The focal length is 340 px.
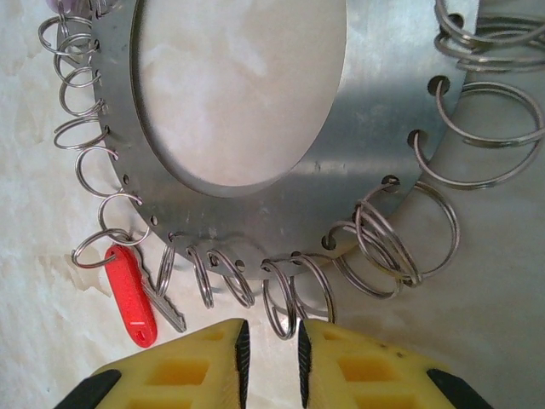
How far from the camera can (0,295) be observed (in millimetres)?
263

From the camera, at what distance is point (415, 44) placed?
0.236 ft

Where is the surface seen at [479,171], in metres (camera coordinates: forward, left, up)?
(0.072, -0.045, 0.008)

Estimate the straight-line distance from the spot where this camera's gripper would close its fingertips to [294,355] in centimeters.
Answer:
2.1

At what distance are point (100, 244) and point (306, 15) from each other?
0.460ft

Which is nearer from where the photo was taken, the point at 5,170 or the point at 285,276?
the point at 285,276

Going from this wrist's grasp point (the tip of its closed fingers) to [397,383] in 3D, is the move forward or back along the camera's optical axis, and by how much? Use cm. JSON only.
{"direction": "back", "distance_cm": 3.4}

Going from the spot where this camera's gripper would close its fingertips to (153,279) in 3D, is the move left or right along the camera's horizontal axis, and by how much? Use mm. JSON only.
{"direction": "left", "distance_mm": 53}

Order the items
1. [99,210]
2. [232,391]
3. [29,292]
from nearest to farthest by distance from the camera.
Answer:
1. [232,391]
2. [99,210]
3. [29,292]

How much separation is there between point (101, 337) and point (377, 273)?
0.160m

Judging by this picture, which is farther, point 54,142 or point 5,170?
point 5,170

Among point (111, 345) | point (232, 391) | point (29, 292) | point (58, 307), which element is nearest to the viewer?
point (232, 391)

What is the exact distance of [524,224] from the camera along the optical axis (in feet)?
0.227

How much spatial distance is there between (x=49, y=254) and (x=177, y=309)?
0.372ft

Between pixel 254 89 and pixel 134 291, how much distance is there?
0.336ft

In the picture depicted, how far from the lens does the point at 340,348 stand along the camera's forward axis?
7.2 cm

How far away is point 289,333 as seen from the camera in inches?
4.07

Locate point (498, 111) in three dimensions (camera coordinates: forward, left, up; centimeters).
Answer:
(6.9, -4.7, 2.0)

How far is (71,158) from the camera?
0.169m

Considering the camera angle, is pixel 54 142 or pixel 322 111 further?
pixel 54 142

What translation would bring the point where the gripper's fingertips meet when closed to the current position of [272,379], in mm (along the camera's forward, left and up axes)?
(22, 1, -24)

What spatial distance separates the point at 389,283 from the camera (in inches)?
3.44

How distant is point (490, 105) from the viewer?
69 mm

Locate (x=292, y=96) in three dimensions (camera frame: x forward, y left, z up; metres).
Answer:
(0.095, -0.006, 0.031)

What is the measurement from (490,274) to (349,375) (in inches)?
1.52

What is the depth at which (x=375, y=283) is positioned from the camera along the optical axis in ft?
0.293
